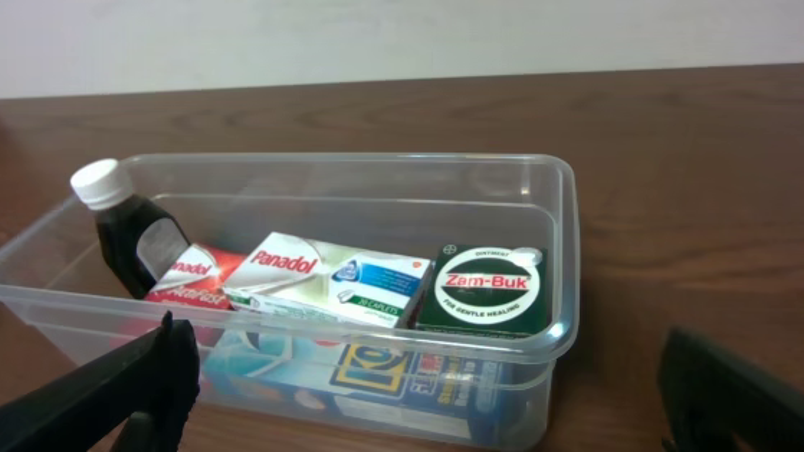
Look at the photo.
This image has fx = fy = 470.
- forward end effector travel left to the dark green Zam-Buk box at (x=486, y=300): 12.4cm
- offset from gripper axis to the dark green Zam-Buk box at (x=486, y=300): 3.0cm right; 7.9cm down
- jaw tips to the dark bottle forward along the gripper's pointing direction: 19.8cm
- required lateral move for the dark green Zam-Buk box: right
